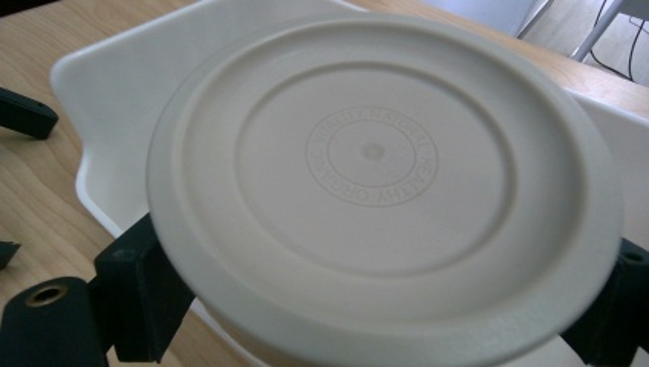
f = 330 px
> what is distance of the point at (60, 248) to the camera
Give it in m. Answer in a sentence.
Along the camera's viewing axis, the point at (60, 248) is 0.174 m out.
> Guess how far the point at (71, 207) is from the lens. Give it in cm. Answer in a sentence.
From the viewpoint of this photo, the point at (71, 207) is 19.0 cm away.
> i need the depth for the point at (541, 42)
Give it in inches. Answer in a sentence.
The point at (541, 42) is at a depth of 61.5 in.
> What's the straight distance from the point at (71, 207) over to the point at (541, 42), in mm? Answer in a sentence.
The point at (541, 42) lies at a distance from the point at (71, 207) of about 1931 mm.
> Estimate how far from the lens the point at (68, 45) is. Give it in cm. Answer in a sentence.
The depth of the point at (68, 45) is 29.2 cm.
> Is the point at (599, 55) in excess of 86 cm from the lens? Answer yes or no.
Yes.
